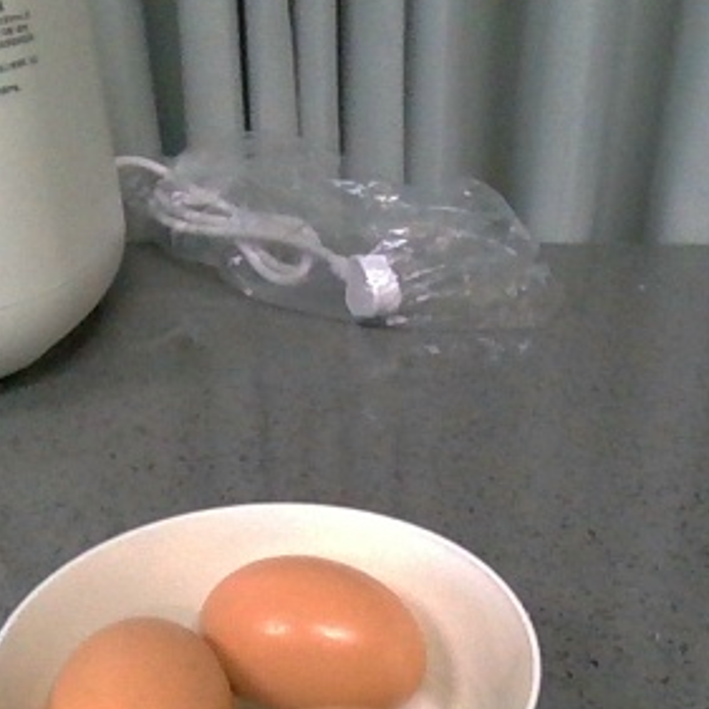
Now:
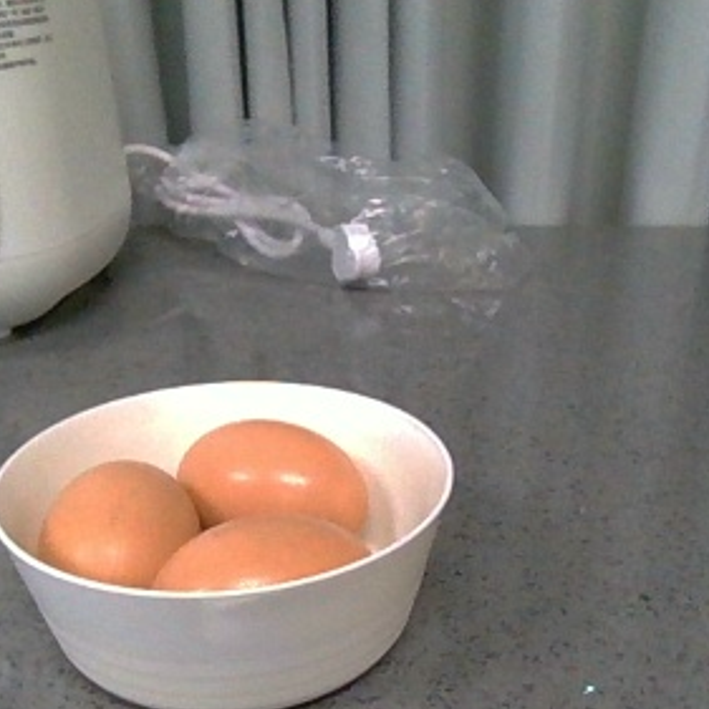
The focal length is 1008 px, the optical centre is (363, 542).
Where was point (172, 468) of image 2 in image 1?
[194, 619]
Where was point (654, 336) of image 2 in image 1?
[705, 390]
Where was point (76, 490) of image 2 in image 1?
[85, 667]
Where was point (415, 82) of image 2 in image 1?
[431, 87]
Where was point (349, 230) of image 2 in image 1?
[366, 263]
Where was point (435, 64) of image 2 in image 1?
[454, 69]
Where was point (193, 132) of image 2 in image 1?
[189, 142]
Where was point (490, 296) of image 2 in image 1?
[519, 334]
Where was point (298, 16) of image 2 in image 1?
[306, 15]
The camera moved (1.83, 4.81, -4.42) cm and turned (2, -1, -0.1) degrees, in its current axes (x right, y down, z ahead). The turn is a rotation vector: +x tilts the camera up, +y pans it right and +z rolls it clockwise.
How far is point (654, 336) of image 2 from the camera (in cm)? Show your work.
Match in image 1: (705, 390)
Lens distortion: small
Corrected for the turn = (705, 390) rotated by (-2, 1, 0.1) degrees = (723, 426)
Disparity in y = 426 - 336 = 90 px
Pixels from centre = 426 - 542 = -116 px
Depth = (focal length × move down - pixels from centre × move ahead) / disparity = (1008 × 4.81 - (-116) × (-4.42)) / 90 = (4848.48 - 512.72) / 90 = 4335.76 / 90 = 48.2 cm
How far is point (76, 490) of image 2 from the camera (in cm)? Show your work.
Match in image 1: (85, 667)
Lens distortion: small
Corrected for the turn = (85, 667) rotated by (-2, 1, 0.1) degrees = (102, 702)
Disparity in y = 702 - 490 = 212 px
Pixels from centre = 702 - 542 = 160 px
Depth = (focal length × move down - pixels from centre × move ahead) / disparity = (1008 × 4.81 - 160 × (-4.42)) / 212 = (4848.48 - (-707.2)) / 212 = 5555.68 / 212 = 26.2 cm
